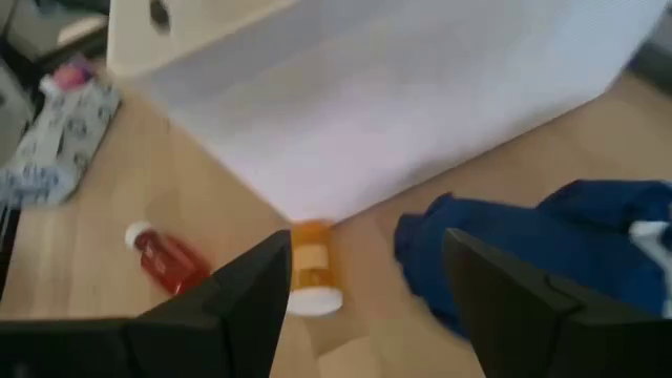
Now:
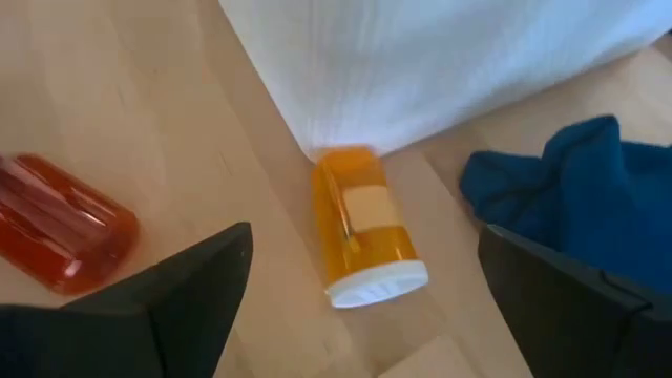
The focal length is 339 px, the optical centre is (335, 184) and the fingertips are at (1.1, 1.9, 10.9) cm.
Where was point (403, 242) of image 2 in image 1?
[326, 278]
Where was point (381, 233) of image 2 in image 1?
[310, 272]
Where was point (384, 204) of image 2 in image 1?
[320, 254]
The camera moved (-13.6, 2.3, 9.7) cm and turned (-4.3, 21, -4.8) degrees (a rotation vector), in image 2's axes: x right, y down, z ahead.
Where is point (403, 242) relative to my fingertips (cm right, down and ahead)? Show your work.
Match in image 1: (326, 278)
Lens distortion: small
With the camera's turn undone = (326, 278) rotated by (4.3, -21, 4.8) degrees = (188, 251)
Disparity in x = 188 - 403 = -215 px
Pixels from centre = 188 - 335 = -147 px
Depth = (focal length * move right - pixels from centre * move ahead) / disparity = (339 * (-13.6) - (-147) * 9.7) / (-215) = (-4610.4 - (-1425.9)) / (-215) = -3184.5 / (-215) = 14.8 cm
Right of the camera = (x - centre x) * depth / focal length = (403 - 335) * 14.8 / 339 = 3.0 cm
Down from the camera = (y - centre y) * depth / focal length = (242 - 184) * 14.8 / 339 = 2.5 cm
From the fingertips = (right, down, depth) - fingertips = (3.0, 2.5, 14.8) - (1.1, 1.9, 10.9) = (1.9, 0.6, 3.9) cm
Is that point where the fingertips would close? no
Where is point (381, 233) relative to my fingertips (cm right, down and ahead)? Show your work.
Match in image 1: (310, 272)
Lens distortion: small
With the camera's turn undone = (310, 272) rotated by (4.3, -21, 4.8) degrees = (170, 245)
Disparity in x = 170 - 381 = -211 px
Pixels from centre = 170 - 335 = -165 px
Depth = (focal length * move right - pixels from centre * move ahead) / disparity = (339 * (-13.6) - (-165) * 9.7) / (-211) = (-4610.4 - (-1600.5)) / (-211) = -3009.9 / (-211) = 14.3 cm
Right of the camera = (x - centre x) * depth / focal length = (381 - 335) * 14.3 / 339 = 1.9 cm
Down from the camera = (y - centre y) * depth / focal length = (233 - 184) * 14.3 / 339 = 2.1 cm
From the fingertips = (right, down, depth) - fingertips = (1.9, 2.1, 14.3) - (1.1, 1.9, 10.9) = (0.8, 0.2, 3.4) cm
Is that point where the fingertips would close? no
